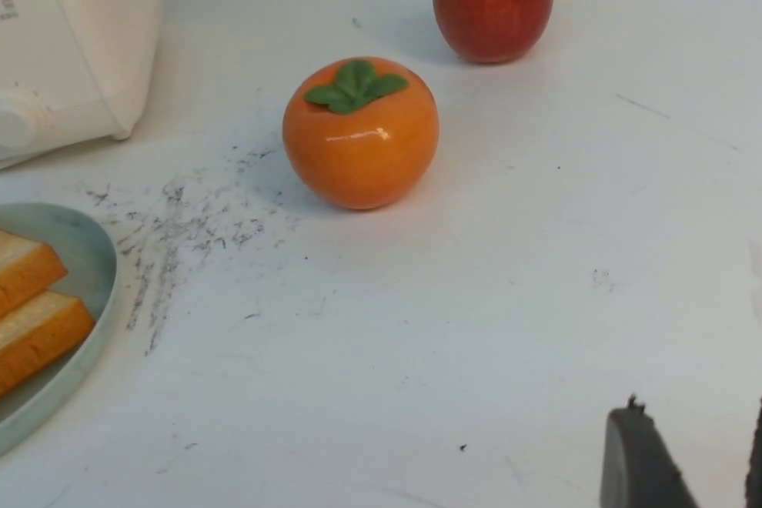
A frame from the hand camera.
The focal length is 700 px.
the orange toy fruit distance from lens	343 millimetres
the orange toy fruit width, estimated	82 millimetres
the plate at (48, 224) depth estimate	390 millimetres
